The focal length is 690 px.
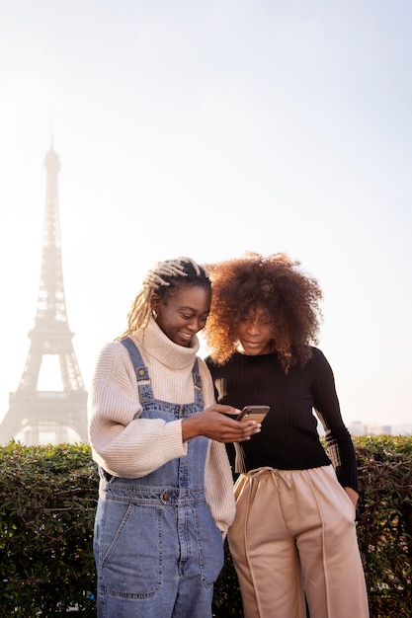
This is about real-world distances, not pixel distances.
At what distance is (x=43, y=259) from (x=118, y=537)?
40620mm

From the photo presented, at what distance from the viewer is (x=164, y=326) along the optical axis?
2.52m

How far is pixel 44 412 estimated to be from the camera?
35.2 metres

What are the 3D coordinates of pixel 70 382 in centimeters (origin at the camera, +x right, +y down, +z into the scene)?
(-722, 393, 3666)

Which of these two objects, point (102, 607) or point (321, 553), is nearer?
point (102, 607)

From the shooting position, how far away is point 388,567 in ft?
13.4

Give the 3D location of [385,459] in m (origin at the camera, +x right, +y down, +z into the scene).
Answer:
(1.09, 0.91, 4.15)

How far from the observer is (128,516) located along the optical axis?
2338mm

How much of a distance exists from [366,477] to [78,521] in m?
1.60

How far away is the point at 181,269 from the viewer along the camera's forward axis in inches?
101

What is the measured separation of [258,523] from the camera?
285cm

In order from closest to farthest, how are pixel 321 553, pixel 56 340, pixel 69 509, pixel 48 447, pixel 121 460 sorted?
1. pixel 121 460
2. pixel 321 553
3. pixel 69 509
4. pixel 48 447
5. pixel 56 340

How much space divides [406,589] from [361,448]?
0.90m

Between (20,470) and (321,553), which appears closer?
(321,553)

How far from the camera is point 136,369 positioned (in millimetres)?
2449

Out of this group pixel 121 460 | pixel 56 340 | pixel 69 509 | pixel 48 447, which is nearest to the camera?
pixel 121 460

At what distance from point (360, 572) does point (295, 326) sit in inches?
41.9

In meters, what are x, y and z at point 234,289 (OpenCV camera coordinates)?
(0.12, -0.08, 2.99)

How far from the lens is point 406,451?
14.3 ft

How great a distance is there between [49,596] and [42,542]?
0.37 metres

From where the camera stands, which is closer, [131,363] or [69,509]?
[131,363]

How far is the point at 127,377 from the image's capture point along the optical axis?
242 centimetres

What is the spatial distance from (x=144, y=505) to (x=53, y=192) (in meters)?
43.4
